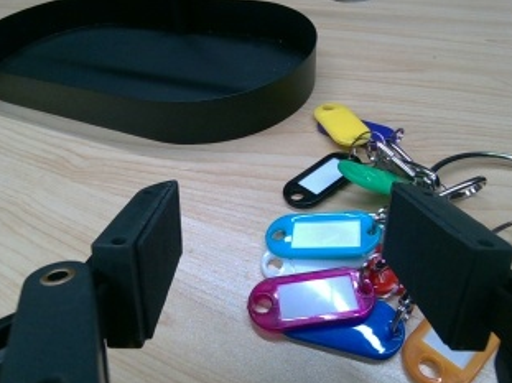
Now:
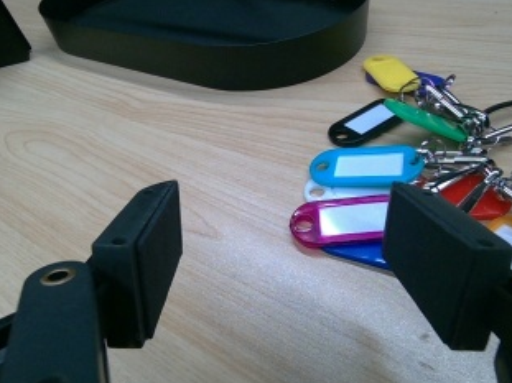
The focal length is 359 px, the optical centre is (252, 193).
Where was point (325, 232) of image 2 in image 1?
[285, 314]
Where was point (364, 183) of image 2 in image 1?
[323, 254]
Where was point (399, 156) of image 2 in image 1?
[356, 224]
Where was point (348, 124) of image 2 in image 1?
[302, 182]
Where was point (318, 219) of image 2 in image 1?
[277, 298]
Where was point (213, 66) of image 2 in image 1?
[159, 120]
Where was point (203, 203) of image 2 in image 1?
hidden
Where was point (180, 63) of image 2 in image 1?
[124, 116]
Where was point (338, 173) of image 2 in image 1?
[295, 242]
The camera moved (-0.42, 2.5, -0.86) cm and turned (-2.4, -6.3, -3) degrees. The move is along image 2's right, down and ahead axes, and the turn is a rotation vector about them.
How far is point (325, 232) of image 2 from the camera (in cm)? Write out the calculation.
In image 1: (285, 314)
Lens distortion: small
Corrected for the turn = (285, 314) rotated by (2.4, 6.3, 3) degrees = (319, 302)
Shift in y = 302 − 232 = 70 px
Pixels from centre = 302 − 193 = 109 px
Depth = (focal length × move down − pixels from centre × move ahead) / shift = (359 × 2.5 − 109 × (-0.86)) / 70 = (897.5 − (-93.74)) / 70 = 991.24 / 70 = 14.2 cm
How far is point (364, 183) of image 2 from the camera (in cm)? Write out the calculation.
In image 1: (323, 254)
Lens distortion: small
Corrected for the turn = (323, 254) rotated by (2.4, 6.3, 3) degrees = (361, 245)
Shift in y = 245 − 183 = 62 px
Pixels from centre = 245 − 193 = 52 px
Depth = (focal length × move down − pixels from centre × move ahead) / shift = (359 × 2.5 − 52 × (-0.86)) / 62 = (897.5 − (-44.72)) / 62 = 942.22 / 62 = 15.2 cm
